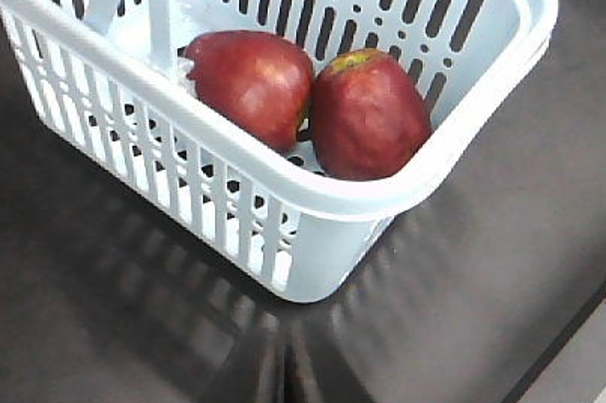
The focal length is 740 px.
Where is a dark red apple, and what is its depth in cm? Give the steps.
Position in the image: (251, 77)
Edge pixels: (196, 38), (305, 110)
Size in pixels = sqrt((305 - 196)**2 + (110 - 38)**2) = 131 px
Real size ~ 7.7 cm
Depth = focal length * real size / size in pixels = 740 * 7.7 / 131 = 43.5 cm
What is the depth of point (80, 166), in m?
0.462
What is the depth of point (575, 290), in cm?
45.0
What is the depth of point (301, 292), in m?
0.407
